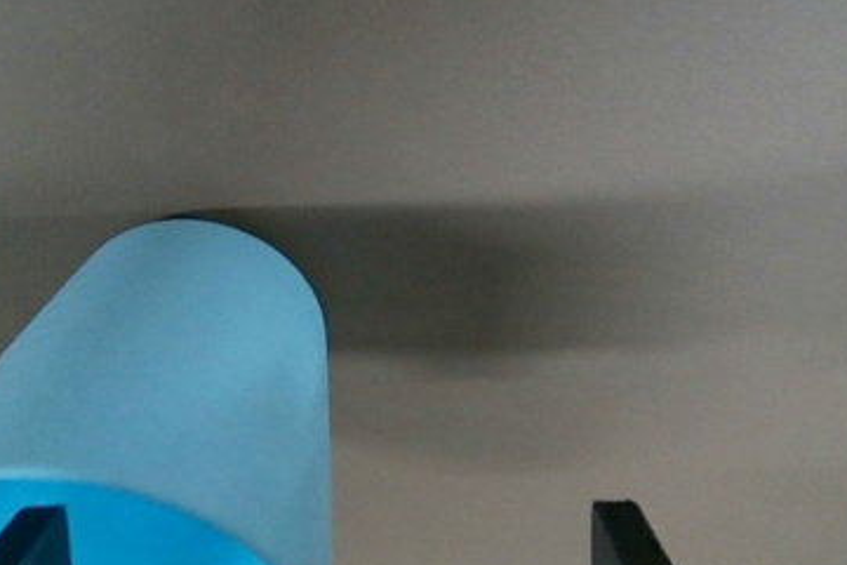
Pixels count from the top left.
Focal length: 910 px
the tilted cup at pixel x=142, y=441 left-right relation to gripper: Left.
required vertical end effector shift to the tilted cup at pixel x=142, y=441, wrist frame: Up: 3 cm.
